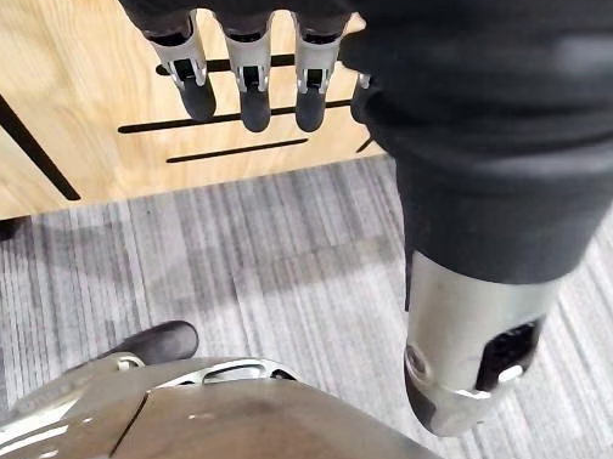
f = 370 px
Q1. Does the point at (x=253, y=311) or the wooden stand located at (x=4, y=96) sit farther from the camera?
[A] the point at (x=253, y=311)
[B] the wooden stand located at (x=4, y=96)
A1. A

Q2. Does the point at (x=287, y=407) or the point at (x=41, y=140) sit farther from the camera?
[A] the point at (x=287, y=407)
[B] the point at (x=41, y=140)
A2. B

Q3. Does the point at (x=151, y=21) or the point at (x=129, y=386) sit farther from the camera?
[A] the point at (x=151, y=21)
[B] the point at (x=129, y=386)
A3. B

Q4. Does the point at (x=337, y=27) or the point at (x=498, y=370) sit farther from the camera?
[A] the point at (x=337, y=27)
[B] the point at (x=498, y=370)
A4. A

